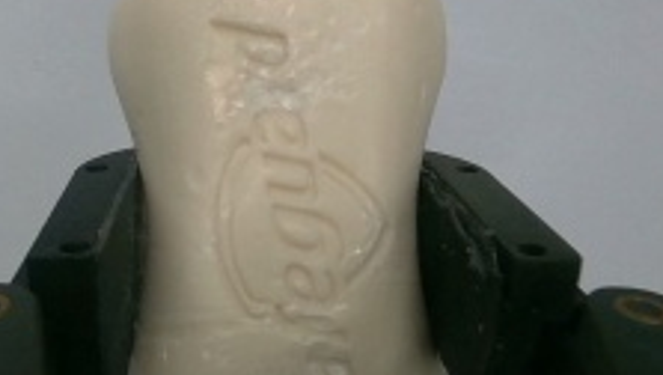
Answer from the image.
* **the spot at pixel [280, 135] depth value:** 7.9 cm.
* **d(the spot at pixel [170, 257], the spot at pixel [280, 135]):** 2.1 cm.
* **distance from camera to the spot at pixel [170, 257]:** 8.0 cm.
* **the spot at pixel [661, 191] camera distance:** 20.4 cm.
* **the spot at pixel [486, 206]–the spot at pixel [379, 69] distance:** 2.2 cm.
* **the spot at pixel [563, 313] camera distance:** 7.7 cm.
